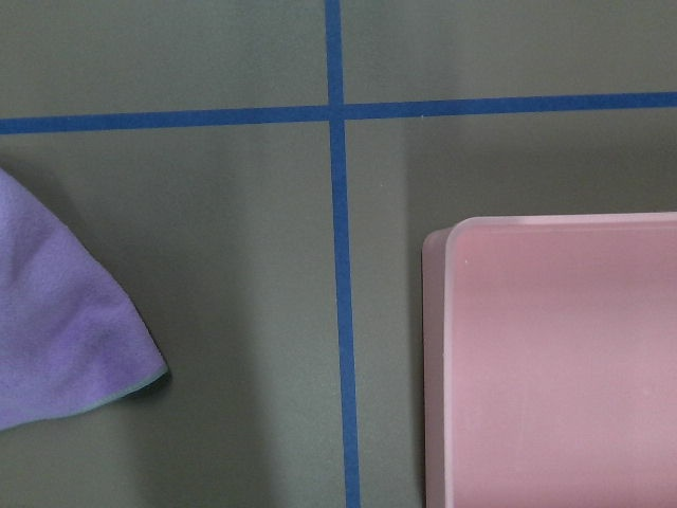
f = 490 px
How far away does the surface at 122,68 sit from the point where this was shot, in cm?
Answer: 32
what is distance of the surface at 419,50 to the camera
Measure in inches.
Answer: 13
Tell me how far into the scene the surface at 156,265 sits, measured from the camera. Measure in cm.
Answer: 33
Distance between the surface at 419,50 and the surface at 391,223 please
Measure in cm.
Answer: 11
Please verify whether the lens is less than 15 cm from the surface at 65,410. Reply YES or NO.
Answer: NO
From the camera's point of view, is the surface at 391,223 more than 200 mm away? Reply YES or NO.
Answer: YES
